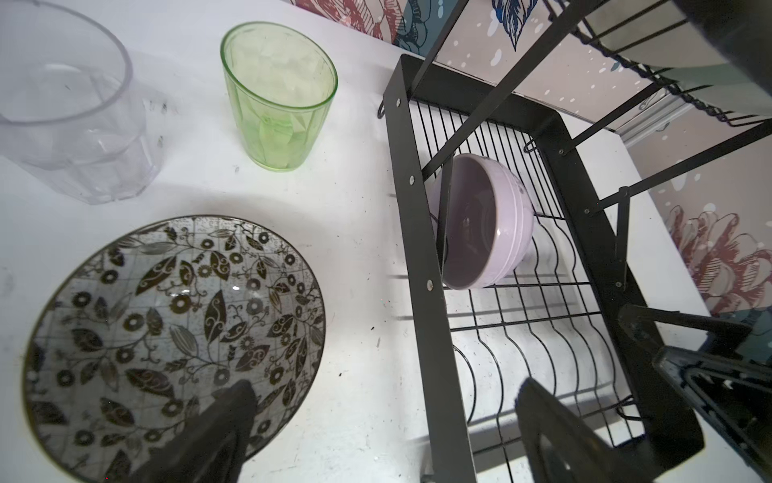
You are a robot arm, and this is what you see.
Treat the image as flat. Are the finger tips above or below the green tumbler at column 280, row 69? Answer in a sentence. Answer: The finger tips appear below the green tumbler at column 280, row 69 in the image.
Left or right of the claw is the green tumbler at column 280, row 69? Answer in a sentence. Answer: The side of the gripper that the green tumbler at column 280, row 69 is on is the left.
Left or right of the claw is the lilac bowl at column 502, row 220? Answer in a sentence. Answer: The side of the gripper that the lilac bowl at column 502, row 220 is on is the right.
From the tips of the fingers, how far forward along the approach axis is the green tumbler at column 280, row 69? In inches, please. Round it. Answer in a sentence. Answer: Looking down the gripper's axis, the fingertips are behind the green tumbler at column 280, row 69 by 9 inches.
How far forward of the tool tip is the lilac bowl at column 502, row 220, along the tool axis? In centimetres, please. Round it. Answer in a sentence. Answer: The along-axis distance from the fingertips to the lilac bowl at column 502, row 220 works out to 12 centimetres.
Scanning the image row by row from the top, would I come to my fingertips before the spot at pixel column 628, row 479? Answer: Yes.
